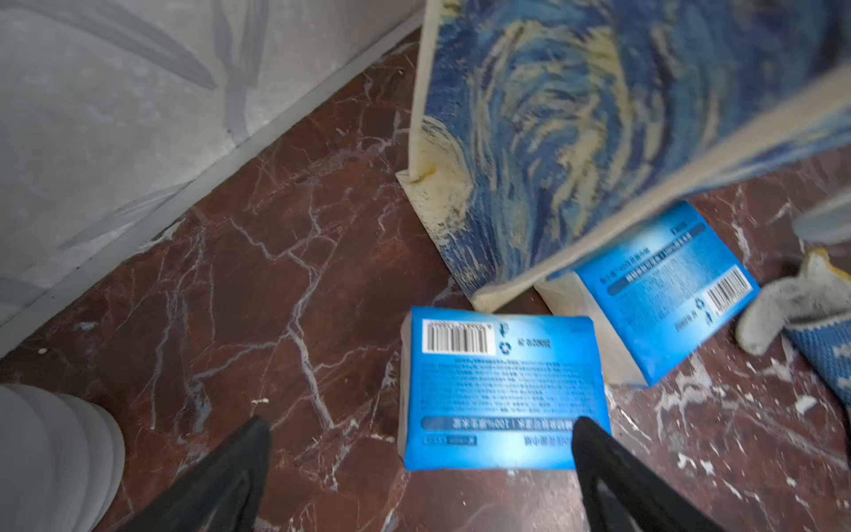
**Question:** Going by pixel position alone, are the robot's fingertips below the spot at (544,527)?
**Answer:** no

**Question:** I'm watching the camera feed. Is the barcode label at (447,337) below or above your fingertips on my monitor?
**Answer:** above

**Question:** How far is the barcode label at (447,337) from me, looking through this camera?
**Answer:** 190 mm

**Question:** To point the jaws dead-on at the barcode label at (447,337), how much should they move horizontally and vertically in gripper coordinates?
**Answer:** 15 mm right, then 37 mm down

